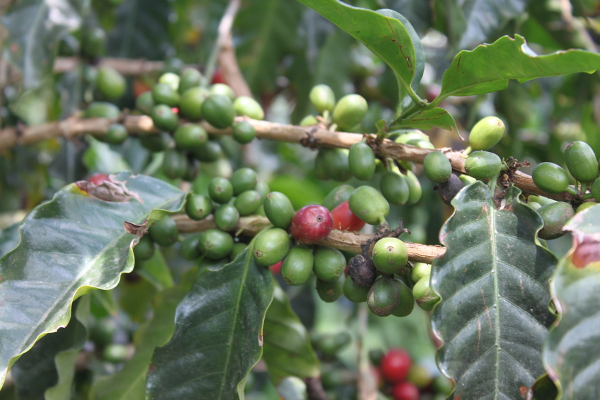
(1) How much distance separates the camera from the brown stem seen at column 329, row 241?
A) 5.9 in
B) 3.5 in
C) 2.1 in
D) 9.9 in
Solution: D)
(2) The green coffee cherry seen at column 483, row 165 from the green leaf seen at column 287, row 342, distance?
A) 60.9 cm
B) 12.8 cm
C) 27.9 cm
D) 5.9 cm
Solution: B)
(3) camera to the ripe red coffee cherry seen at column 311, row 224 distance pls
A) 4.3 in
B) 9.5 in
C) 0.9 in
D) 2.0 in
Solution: B)
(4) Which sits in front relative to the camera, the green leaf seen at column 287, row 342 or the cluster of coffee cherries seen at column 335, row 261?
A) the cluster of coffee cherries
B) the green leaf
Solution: A)
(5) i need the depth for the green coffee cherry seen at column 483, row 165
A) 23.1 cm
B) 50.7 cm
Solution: A)
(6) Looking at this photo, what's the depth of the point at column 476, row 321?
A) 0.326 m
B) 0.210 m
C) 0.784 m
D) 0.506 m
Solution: B)
